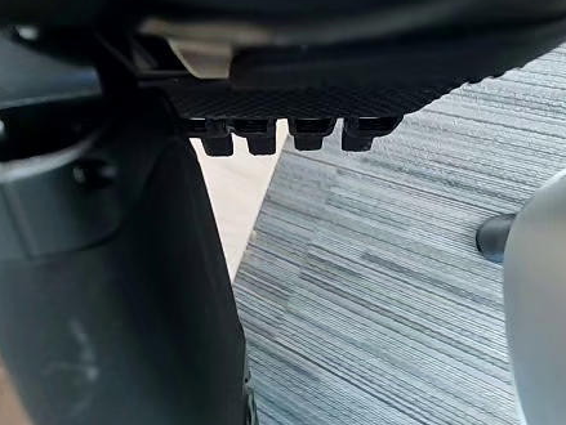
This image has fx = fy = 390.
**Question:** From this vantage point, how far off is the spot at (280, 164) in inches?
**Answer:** 29.0 inches.

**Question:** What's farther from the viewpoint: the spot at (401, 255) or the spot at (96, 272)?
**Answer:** The spot at (401, 255).

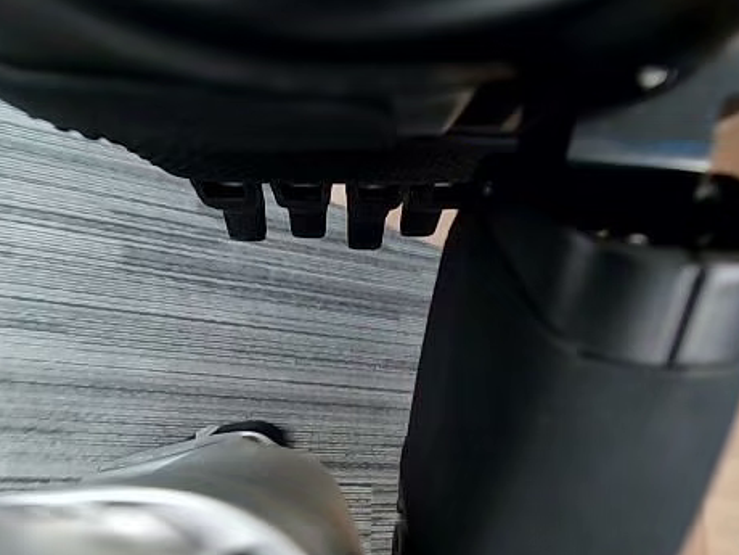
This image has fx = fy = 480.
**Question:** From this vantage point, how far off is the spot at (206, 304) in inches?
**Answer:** 22.9 inches.

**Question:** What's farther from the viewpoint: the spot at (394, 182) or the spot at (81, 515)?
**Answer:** The spot at (394, 182).

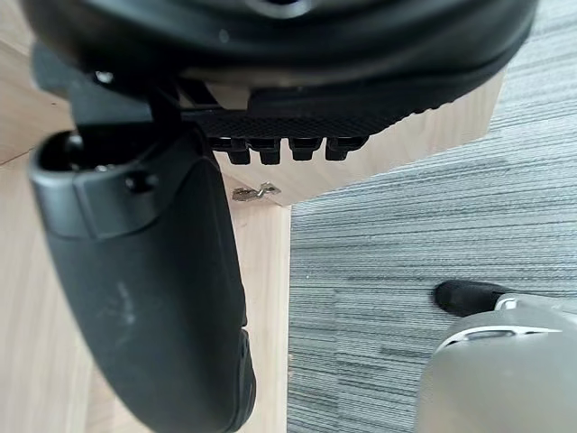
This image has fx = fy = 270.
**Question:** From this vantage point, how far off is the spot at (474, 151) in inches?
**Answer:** 22.8 inches.

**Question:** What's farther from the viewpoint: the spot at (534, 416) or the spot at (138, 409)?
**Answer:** The spot at (534, 416).

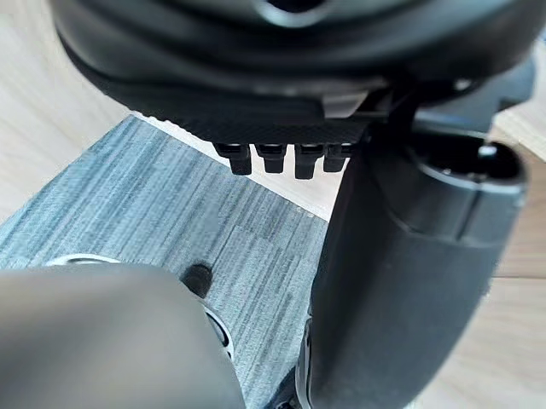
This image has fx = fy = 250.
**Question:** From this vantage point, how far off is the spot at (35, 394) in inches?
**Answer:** 3.2 inches.

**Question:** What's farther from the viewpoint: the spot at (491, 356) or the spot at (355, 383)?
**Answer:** The spot at (491, 356).

